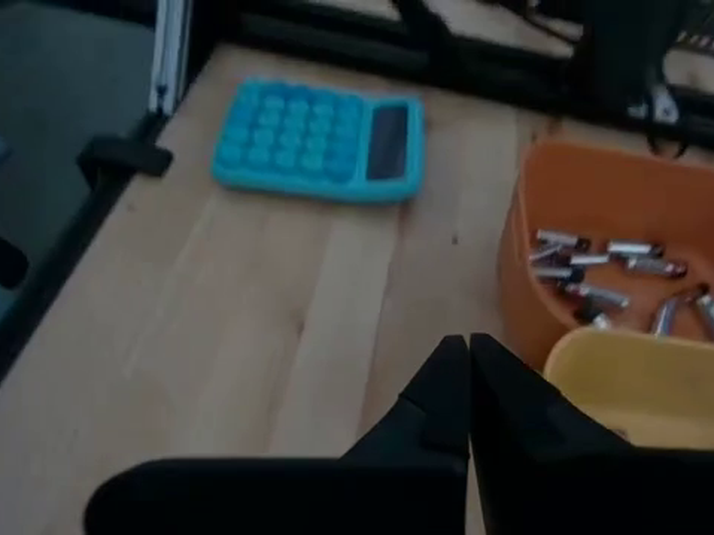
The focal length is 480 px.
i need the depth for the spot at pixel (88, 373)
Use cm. approximately 28.8 cm
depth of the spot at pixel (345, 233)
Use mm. approximately 357 mm
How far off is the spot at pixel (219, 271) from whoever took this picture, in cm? approximately 33.1 cm
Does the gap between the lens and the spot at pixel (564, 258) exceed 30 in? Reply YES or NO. NO
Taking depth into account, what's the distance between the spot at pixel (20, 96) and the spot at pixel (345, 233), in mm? approximately 283 mm
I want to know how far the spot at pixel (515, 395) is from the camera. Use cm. approximately 7.2 cm
